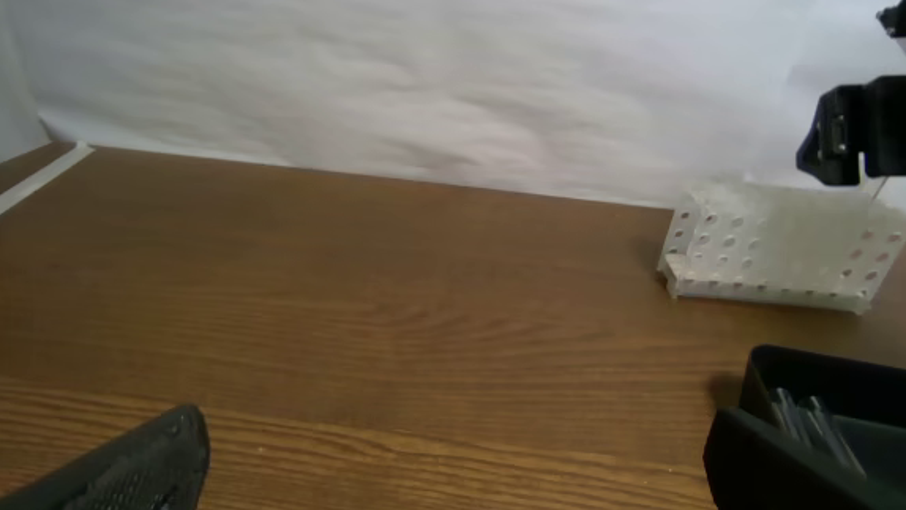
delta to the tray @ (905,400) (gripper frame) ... right by 0.282 metres, down by 0.161 metres and forward by 0.199 metres
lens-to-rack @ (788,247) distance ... 0.435 metres
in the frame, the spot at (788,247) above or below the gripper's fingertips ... above
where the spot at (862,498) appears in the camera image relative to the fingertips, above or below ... below
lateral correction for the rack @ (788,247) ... right
